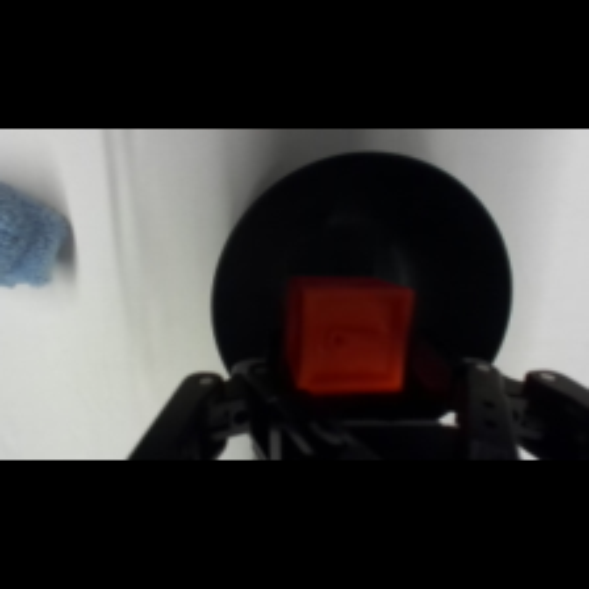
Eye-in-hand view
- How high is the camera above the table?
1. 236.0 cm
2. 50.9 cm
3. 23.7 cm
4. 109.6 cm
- 3
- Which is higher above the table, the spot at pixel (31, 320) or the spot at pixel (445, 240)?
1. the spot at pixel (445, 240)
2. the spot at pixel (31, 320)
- 1
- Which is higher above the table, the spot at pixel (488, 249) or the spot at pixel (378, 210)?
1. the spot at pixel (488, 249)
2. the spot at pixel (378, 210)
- 1
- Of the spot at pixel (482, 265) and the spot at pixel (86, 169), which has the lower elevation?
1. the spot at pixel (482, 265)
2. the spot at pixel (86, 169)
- 2
